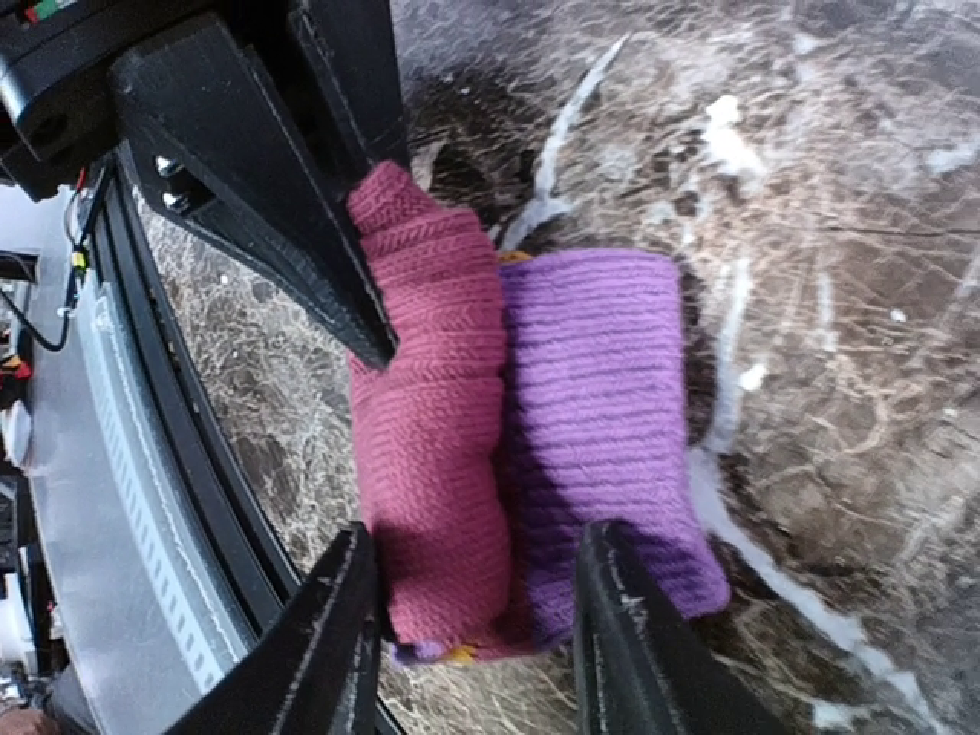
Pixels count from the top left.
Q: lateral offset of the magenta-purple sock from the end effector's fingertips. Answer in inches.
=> right 0.8 in
